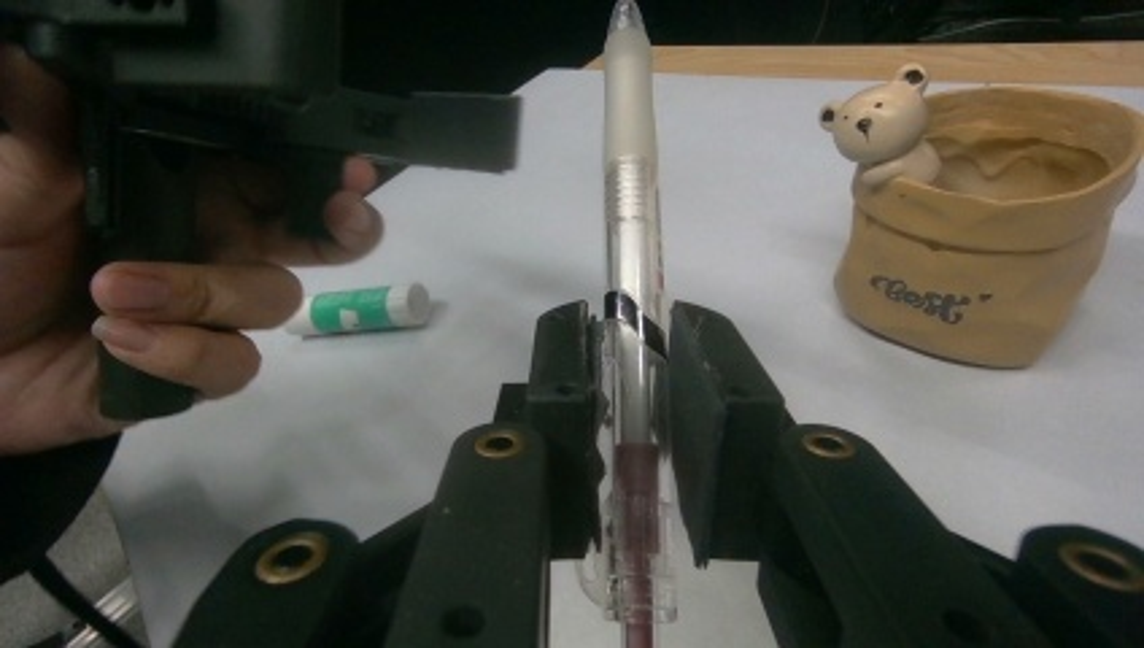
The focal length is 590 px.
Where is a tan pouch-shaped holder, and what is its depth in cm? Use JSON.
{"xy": [975, 249], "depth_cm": 18.3}
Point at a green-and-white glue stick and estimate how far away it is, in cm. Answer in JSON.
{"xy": [392, 306], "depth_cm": 33.7}
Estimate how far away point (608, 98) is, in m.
0.11
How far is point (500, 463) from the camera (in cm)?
6.7
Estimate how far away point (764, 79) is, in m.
0.44
